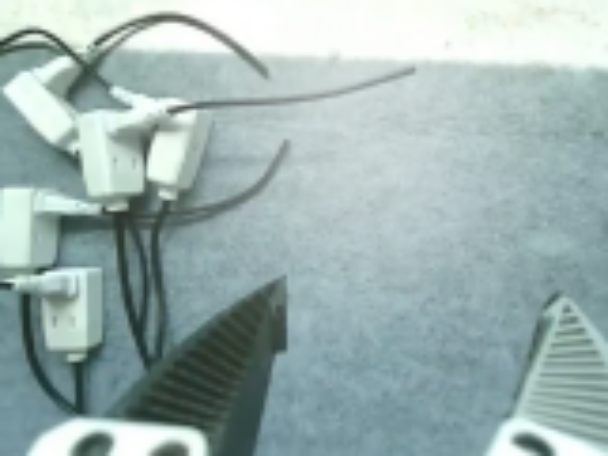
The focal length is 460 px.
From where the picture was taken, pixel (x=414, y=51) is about 26.2 cm away.
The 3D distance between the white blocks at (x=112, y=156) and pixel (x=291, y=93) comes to 10.8 cm.
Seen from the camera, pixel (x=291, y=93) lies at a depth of 27.4 cm.
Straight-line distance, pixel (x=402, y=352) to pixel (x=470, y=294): 5.0 cm.
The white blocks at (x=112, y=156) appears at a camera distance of 25.9 cm.
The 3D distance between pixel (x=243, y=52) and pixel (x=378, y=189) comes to 11.6 cm.
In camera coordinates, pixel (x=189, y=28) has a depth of 28.8 cm.
